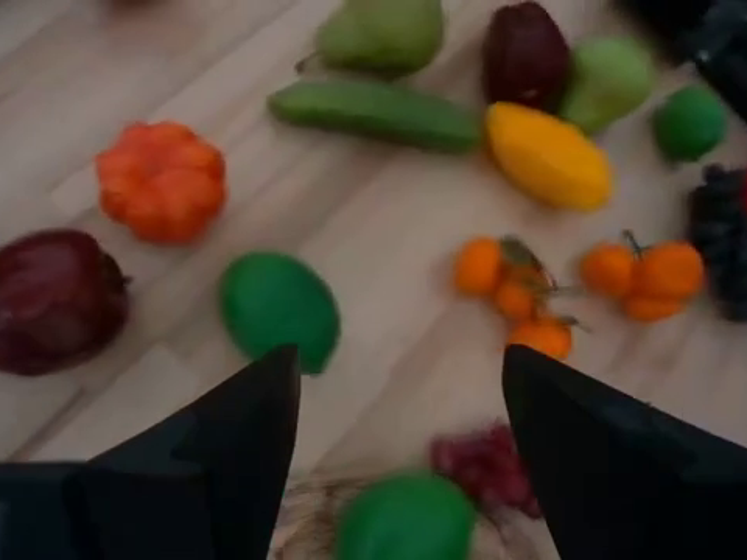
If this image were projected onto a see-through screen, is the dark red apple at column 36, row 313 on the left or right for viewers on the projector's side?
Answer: left
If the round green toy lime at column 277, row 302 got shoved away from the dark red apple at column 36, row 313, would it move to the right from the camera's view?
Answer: yes
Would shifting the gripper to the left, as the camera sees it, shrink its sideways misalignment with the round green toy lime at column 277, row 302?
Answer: yes
